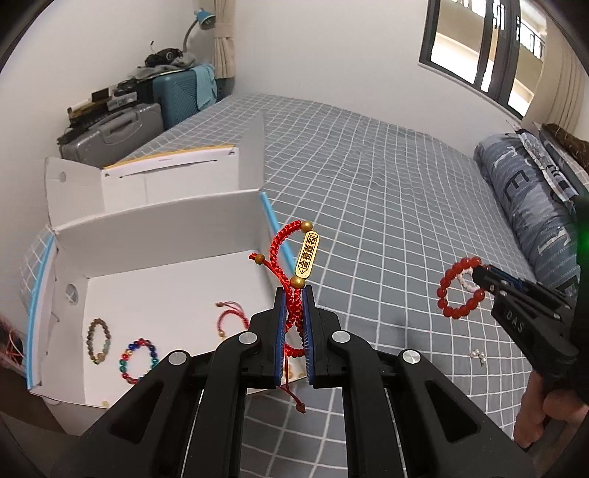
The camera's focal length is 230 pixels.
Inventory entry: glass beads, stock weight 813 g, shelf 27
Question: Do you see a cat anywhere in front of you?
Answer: No, there is no cat in view.

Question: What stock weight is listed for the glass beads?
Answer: The listed stock weight is 813 g.

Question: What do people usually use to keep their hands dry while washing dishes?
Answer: Rubber gloves

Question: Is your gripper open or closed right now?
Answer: It is closed around a red braided cord with a gold tag.

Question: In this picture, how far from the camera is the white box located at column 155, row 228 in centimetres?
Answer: Estimated at 26.7 centimeters.

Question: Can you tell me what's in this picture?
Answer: A gripper holds a red braided cord with a gold tag beside an open white box with bracelets in it, on a bed with a grey grid-patterned cover, while a hand on the right holds another gripper with a red beaded bracelet.

